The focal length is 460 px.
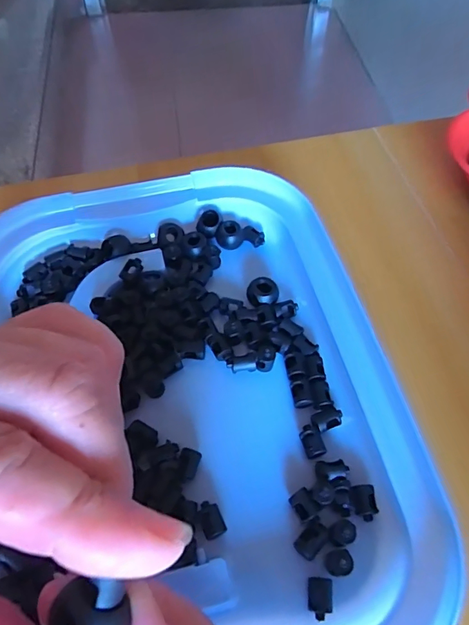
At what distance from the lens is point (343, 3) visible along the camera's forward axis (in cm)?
150.9

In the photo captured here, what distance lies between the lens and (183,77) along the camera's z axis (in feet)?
5.201

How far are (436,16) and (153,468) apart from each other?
164.6cm

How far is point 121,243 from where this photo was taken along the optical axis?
0.281m

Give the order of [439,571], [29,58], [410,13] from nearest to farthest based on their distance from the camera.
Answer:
[439,571], [29,58], [410,13]

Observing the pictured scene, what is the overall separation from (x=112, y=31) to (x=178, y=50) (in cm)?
21.2

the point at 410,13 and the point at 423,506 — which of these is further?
the point at 410,13

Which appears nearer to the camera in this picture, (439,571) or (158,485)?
(439,571)

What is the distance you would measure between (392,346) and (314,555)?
5.31 inches

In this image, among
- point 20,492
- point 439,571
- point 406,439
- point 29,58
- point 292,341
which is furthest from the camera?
point 29,58

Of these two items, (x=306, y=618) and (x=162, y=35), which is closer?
(x=306, y=618)

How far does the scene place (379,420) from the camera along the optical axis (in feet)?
0.691

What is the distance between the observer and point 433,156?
33.7 cm

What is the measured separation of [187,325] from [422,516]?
0.141 metres

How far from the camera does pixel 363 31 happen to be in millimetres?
1500

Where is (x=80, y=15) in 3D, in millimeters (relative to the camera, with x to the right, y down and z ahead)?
(-474, -918, 1430)

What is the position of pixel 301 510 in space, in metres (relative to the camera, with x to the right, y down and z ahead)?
(0.029, 0.087, 0.203)

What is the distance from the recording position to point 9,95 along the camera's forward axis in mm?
1001

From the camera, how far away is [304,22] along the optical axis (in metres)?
1.502

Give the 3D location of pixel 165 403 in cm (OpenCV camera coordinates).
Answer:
(-3.5, 4.7, 23.7)

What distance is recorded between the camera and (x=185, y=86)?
1600 millimetres

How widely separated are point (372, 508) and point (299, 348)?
83mm
